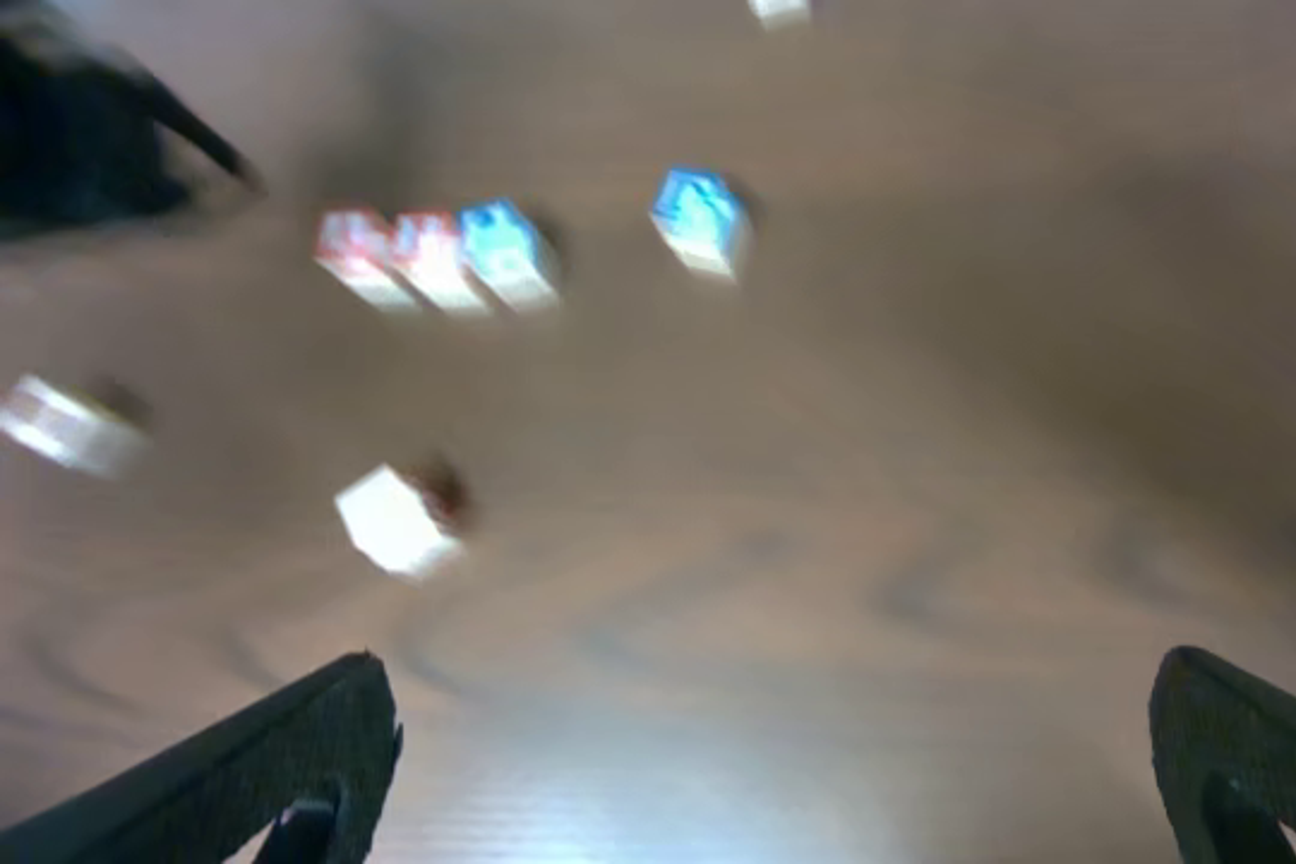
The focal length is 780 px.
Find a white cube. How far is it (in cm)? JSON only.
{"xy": [397, 531], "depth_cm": 36.5}
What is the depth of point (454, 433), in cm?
40.9
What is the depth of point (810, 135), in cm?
43.0
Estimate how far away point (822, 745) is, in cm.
33.3
